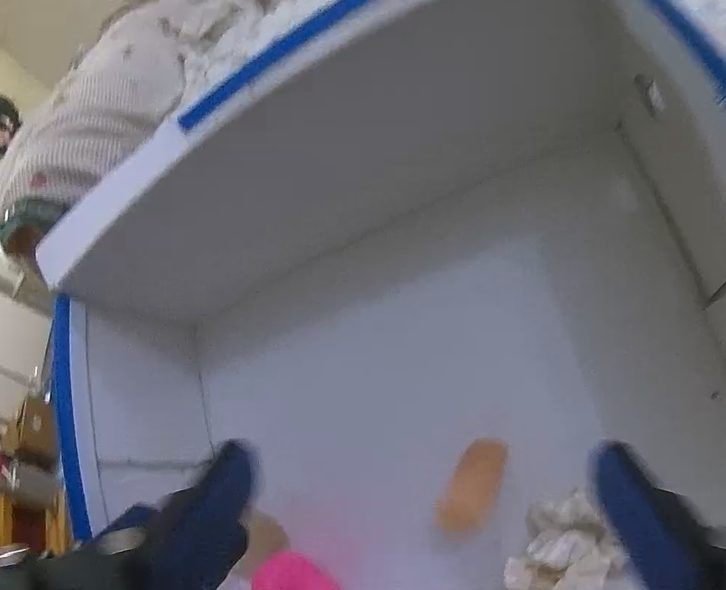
**Compute the depth of the point at [530, 586] in camera coordinates. [centimetres]**
15 centimeters.

**Compute the depth of the point at [520, 511] in camera coordinates. [centimetres]**
19 centimeters.

**Compute the depth of the point at [318, 549] in camera coordinates. [centimetres]**
24 centimeters.

